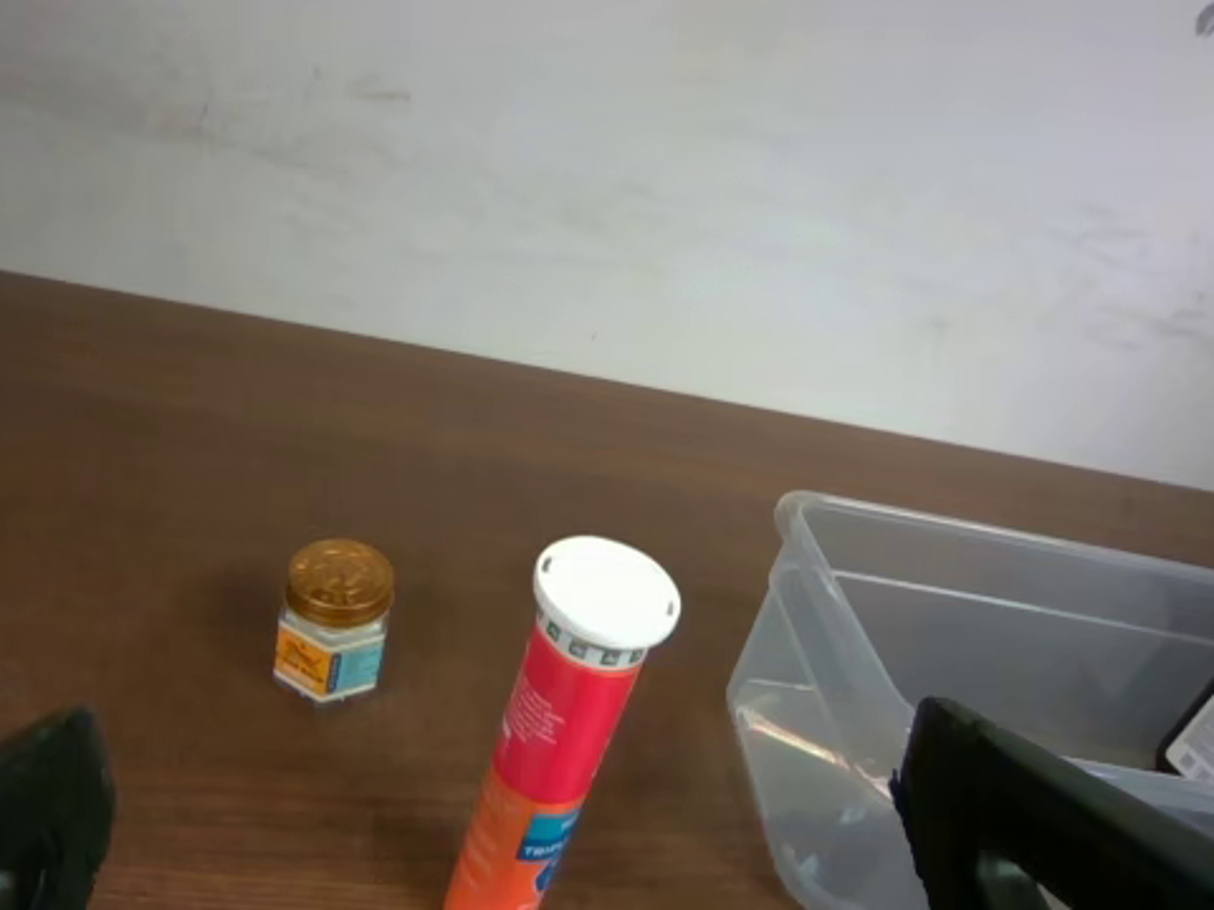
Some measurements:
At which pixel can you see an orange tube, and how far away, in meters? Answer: <562, 736>, 0.184 meters
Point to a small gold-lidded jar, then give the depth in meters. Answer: <330, 623>, 0.293 meters
